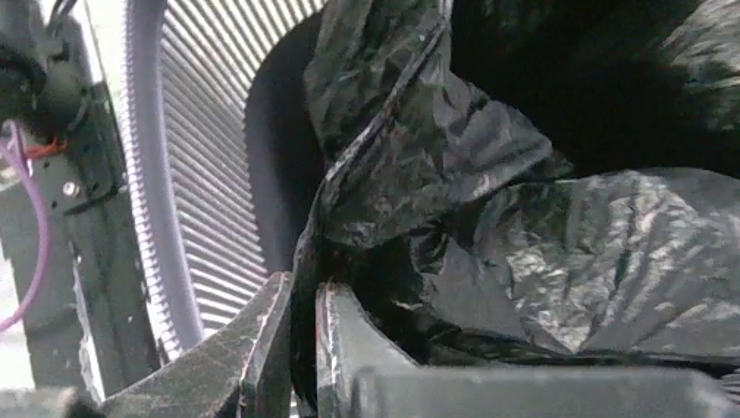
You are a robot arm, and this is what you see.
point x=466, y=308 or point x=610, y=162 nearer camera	Point x=466, y=308.
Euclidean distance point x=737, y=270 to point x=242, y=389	123 mm.
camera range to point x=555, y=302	153 mm.
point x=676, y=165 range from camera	230 mm.
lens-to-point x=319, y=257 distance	135 mm.
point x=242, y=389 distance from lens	79 mm.
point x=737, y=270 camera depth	150 mm.
